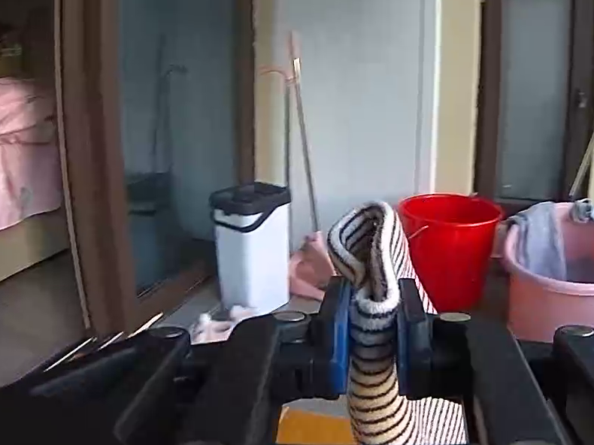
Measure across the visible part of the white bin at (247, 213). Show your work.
Actual span ≈ 23.2 cm
Edge pixels: (216, 247), (289, 247)
Span in the image = 289 - 216 = 73 px
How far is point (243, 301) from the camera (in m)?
1.66
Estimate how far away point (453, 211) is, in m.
1.94
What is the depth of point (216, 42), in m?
2.00
